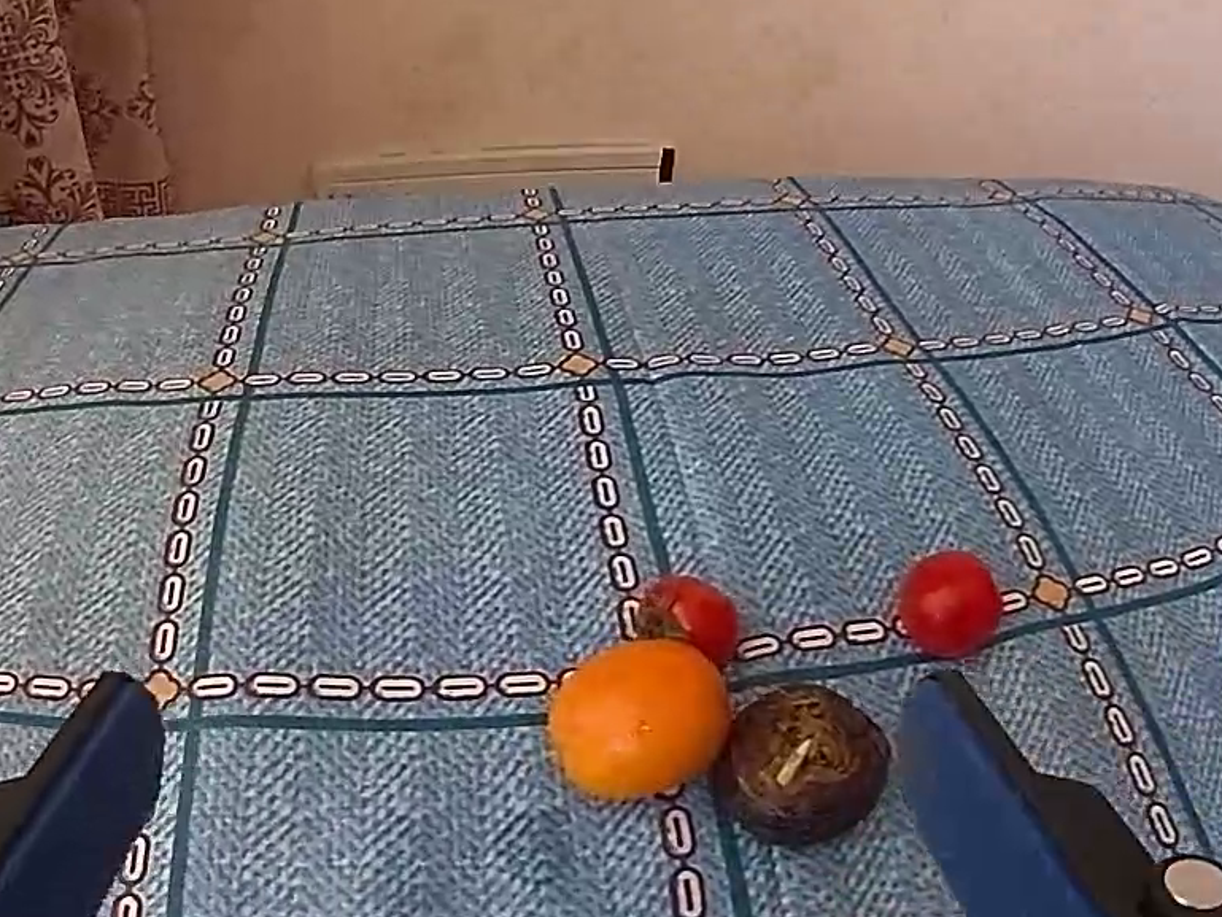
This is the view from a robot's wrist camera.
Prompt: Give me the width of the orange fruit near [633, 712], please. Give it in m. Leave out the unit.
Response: 0.041

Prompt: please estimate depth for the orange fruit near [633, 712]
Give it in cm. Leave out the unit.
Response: 20.7

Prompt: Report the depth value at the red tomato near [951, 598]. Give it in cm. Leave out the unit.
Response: 23.8

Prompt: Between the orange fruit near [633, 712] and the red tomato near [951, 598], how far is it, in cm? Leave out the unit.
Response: 9.5

